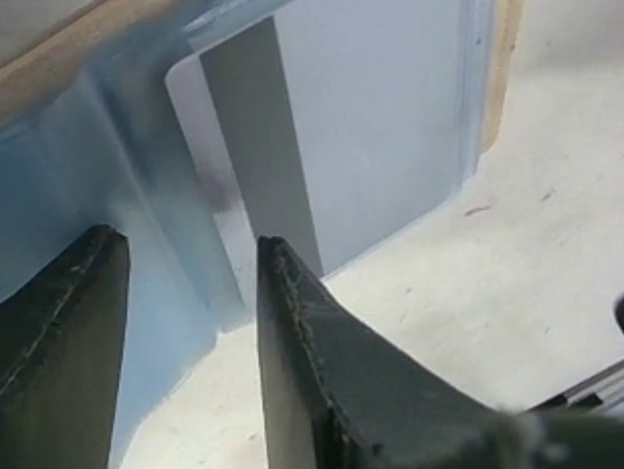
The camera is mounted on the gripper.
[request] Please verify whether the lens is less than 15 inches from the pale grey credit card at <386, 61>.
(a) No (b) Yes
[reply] b
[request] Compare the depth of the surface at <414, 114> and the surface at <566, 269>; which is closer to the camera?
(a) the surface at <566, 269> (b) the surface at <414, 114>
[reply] b
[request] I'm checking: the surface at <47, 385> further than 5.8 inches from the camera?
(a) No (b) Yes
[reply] a
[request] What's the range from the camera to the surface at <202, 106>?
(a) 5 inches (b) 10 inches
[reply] a
